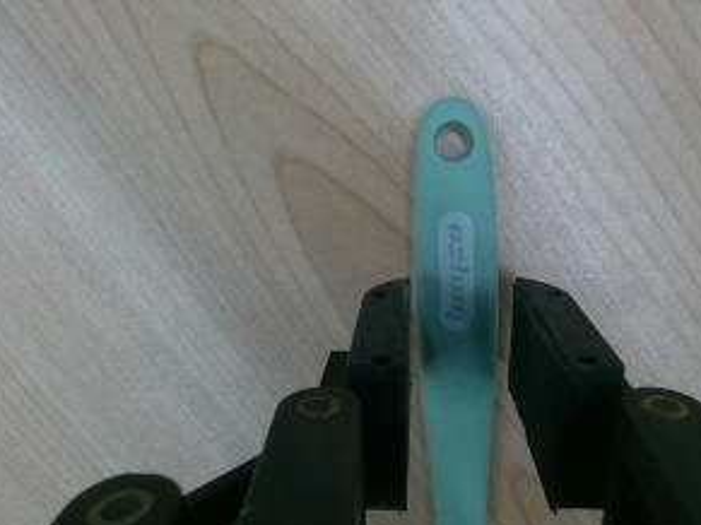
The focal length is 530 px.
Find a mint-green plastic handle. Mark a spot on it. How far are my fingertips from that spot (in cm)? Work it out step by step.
Where the fingertips would meet: at (459, 319), depth ≈ 11.2 cm
Mint-green plastic handle: at (456, 213), depth ≈ 10.5 cm
Ahead = object depth - fingertip depth = 10.5 - 11.2 = -0.7 cm
Right of the fingertips ≈ -0.1 cm
Down from the fingertips ≈ -2.2 cm
Straight-line distance = √(ahead² + right² + down²) = √((-0.7)² + (-0.1)² + (-2.2)²) = 2.3 cm
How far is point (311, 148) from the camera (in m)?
0.11
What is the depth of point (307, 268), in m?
0.11
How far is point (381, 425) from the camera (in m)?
0.07
